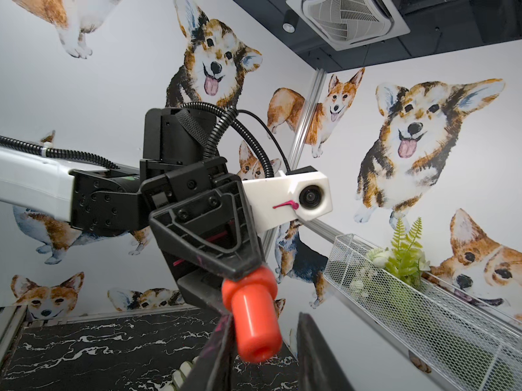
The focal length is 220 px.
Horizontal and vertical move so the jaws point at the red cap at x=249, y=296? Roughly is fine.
1 centimetre left, then 1 centimetre up
